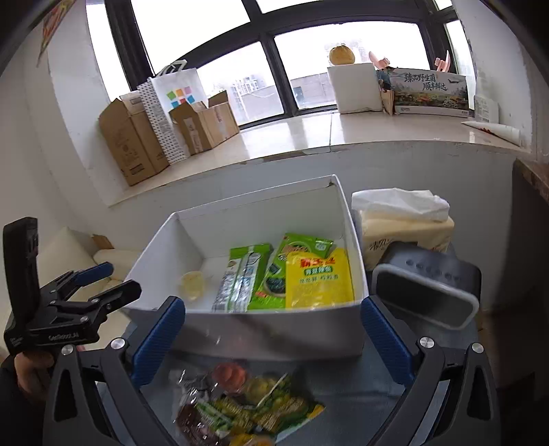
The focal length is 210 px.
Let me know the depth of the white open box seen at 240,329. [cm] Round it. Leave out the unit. 17
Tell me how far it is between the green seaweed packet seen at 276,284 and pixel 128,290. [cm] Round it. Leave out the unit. 19
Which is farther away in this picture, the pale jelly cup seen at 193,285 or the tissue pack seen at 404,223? pale jelly cup
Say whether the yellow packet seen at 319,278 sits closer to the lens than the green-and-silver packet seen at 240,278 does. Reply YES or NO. YES
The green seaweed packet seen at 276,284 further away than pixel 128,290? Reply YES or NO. YES
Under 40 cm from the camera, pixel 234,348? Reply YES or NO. YES
